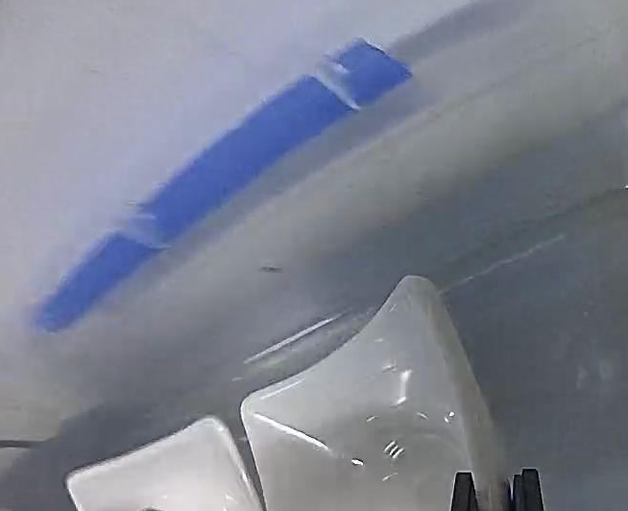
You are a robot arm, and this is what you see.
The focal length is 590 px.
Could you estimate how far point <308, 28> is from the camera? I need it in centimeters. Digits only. 27.3
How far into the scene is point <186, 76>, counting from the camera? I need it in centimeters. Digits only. 28.5
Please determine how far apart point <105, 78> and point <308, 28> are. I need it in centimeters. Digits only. 10.3
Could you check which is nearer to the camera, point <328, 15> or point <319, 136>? point <328, 15>
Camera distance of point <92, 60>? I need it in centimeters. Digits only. 26.3
